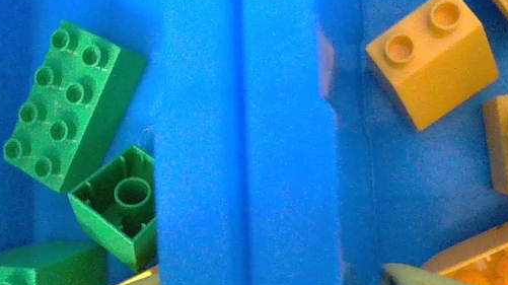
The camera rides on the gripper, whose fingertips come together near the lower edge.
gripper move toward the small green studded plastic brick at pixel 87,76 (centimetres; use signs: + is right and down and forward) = (-8.1, -2.4, 8.3)
